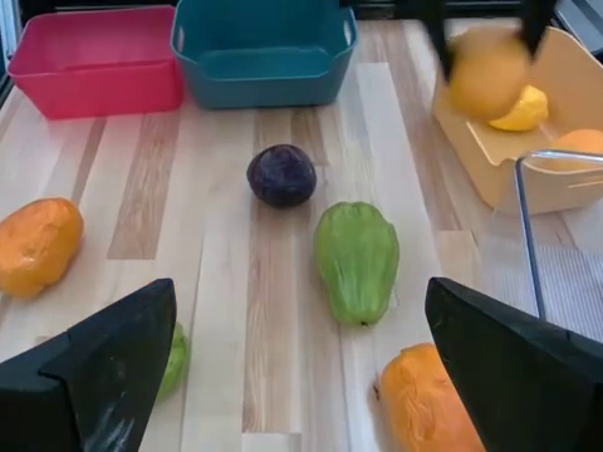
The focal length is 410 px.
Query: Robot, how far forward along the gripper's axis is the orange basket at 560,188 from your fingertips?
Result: 0.244 m
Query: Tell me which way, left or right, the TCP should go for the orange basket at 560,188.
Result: right
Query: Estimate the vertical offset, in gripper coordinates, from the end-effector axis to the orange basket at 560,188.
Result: down by 0.033 m
